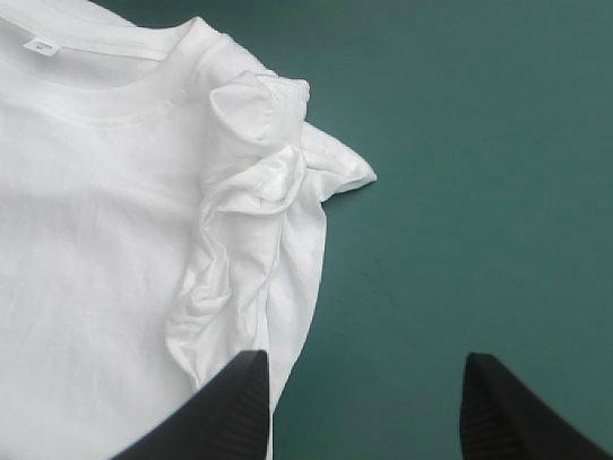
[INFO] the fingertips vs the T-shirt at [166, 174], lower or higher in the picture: Lower
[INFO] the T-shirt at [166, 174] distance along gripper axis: 24.2 cm
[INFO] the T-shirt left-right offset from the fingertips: Left: 12.4 cm
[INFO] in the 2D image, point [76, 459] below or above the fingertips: Below
